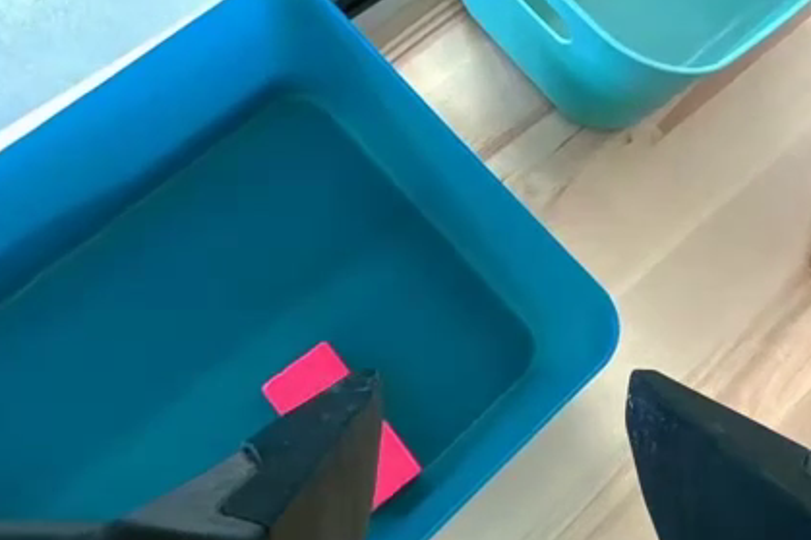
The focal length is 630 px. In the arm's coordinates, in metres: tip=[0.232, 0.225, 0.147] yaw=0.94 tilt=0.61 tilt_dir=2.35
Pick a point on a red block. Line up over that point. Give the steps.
Red block: pixel (302, 378)
Where the gripper would land: (442, 431)
Offset right in the picture ≈ -0.055 m
Offset up in the picture ≈ 0.018 m
Picture right, in the arm's axes = (cos(yaw), sin(yaw)) = (cos(0.94), sin(0.94)) = (0.590, 0.808)
Picture up, in the arm's axes = (-sin(yaw), cos(yaw)) = (-0.808, 0.590)
Move = offset right × picture right + offset up × picture up = -0.055 × (0.590, 0.808) + 0.018 × (-0.808, 0.590) = (-0.047, -0.034) m
Goal = tip + move = (0.232, 0.225) + (-0.047, -0.034) = (0.185, 0.191) m
Distance to move = √((-0.047)² + (-0.034)²) = 0.058 m
Lined up to begin with (within 0.02 m)? 0.058 ≥ 0.02, so no
